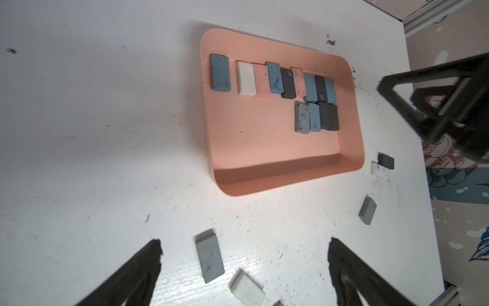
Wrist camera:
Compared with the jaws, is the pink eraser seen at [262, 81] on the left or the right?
Right
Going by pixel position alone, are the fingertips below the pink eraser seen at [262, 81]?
Yes
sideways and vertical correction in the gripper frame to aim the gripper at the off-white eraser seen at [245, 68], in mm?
Right by 3 millimeters, up by 74 millimeters
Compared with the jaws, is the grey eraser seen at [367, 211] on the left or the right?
Right
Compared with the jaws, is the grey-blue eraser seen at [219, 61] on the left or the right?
Left
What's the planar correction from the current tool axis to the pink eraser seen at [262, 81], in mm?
Right by 29 millimeters, up by 57 millimeters
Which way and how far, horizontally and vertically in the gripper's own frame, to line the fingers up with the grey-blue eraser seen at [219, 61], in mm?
Left by 32 millimeters, up by 83 millimeters
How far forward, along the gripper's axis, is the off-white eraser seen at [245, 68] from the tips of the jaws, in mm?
Approx. 209 millimeters
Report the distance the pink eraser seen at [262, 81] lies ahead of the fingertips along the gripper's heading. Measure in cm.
Approx. 21.2 centimeters
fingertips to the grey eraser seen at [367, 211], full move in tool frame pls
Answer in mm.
Right by 242 millimeters, down by 162 millimeters, forward by 185 millimeters
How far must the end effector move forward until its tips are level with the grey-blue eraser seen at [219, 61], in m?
Approx. 0.196 meters
